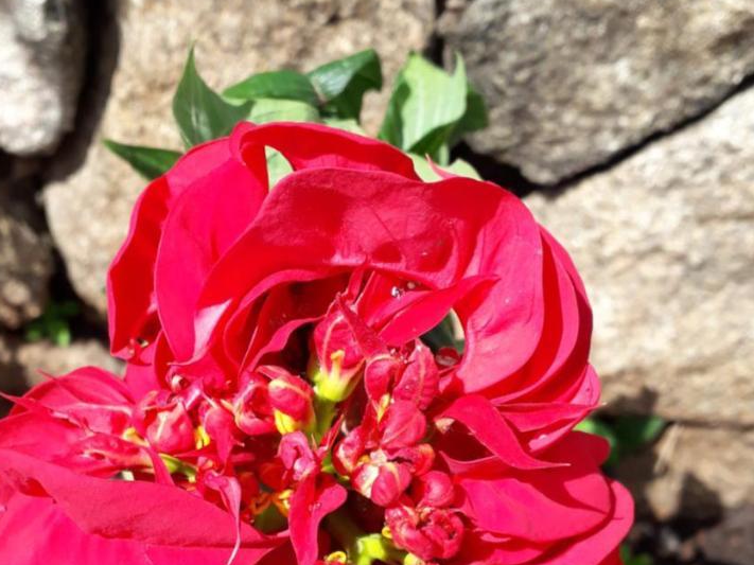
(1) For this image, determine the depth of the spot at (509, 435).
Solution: About 42 cm from the camera.
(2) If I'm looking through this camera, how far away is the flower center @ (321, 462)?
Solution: That's 44 cm.
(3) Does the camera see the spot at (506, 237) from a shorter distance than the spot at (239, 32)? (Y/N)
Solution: Y.
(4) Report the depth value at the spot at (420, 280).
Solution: About 43 cm from the camera.
